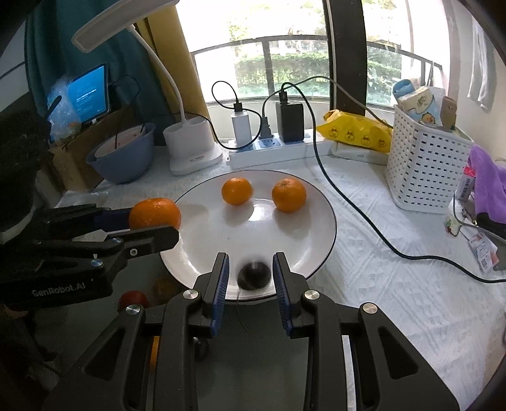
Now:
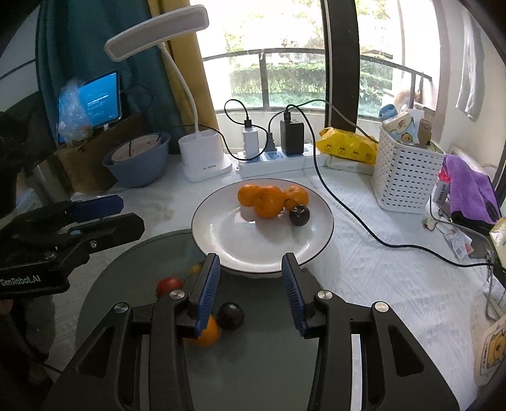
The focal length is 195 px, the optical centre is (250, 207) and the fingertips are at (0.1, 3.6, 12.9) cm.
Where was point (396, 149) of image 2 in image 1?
[417, 132]
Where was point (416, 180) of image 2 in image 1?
[441, 173]
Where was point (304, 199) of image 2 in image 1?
[300, 195]
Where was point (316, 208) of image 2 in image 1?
[315, 206]
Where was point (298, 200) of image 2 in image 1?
[293, 197]
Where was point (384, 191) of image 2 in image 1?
[401, 185]
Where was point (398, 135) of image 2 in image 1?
[418, 115]
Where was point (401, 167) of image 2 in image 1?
[423, 155]
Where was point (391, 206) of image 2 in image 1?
[409, 204]
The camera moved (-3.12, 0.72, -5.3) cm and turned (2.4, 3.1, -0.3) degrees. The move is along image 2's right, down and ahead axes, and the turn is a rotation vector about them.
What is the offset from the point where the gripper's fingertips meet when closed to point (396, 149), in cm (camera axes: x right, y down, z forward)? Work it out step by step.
In image 1: (417, 132)
Lens distortion: too large to triangulate
Depth ≈ 20.3 cm
Right of the camera ≈ 20.1 cm
Down from the camera ≈ -8.0 cm
From the fingertips = (right, down, depth) - fingertips = (20.1, -8.0, 20.3) - (0.1, 3.6, 12.9) = (20.0, -11.6, 7.4) cm
Between the fingers? no
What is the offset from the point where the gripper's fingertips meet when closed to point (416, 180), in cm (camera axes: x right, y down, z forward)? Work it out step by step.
In image 1: (441, 173)
Lens distortion: too large to triangulate
Depth ≈ 20.9 cm
Right of the camera ≈ 24.8 cm
Down from the camera ≈ -3.9 cm
From the fingertips = (right, down, depth) - fingertips = (24.8, -3.9, 20.9) - (0.1, 3.6, 12.9) = (24.7, -7.5, 8.0) cm
Between the fingers? no
